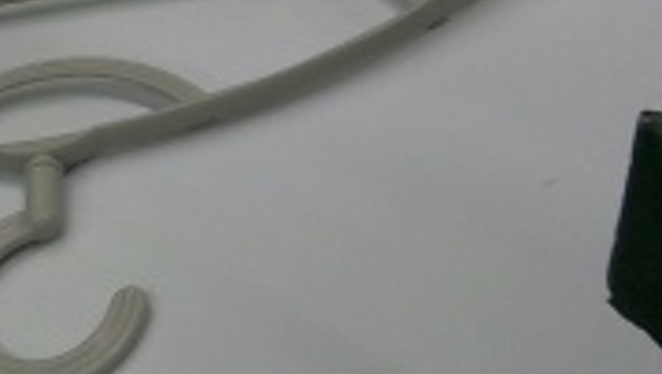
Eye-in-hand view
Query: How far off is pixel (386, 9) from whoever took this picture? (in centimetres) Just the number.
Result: 32.9
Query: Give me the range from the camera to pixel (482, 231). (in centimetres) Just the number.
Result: 25.9
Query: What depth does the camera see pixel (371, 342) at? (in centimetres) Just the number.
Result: 23.3
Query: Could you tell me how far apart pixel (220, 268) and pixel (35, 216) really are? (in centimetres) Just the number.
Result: 6.1
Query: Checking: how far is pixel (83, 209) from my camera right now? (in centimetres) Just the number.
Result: 26.0
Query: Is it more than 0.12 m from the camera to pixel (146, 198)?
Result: Yes
